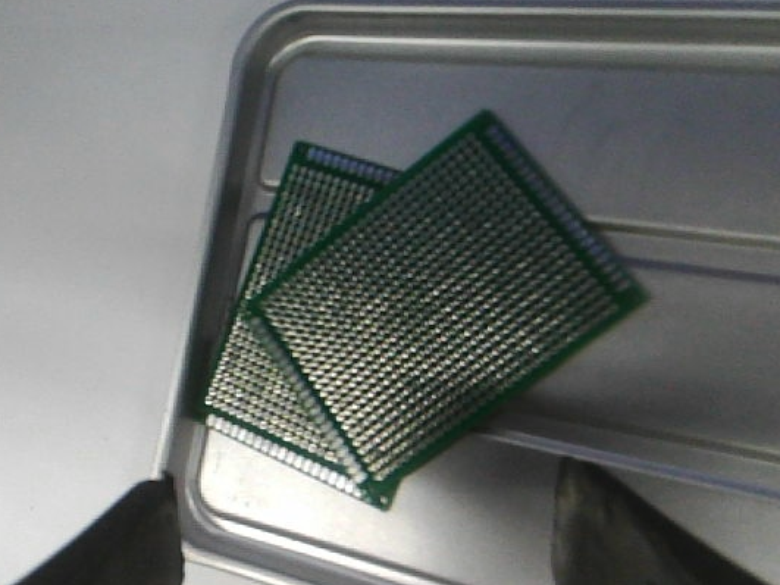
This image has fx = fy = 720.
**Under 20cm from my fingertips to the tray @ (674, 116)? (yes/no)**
yes

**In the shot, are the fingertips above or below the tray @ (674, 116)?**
below

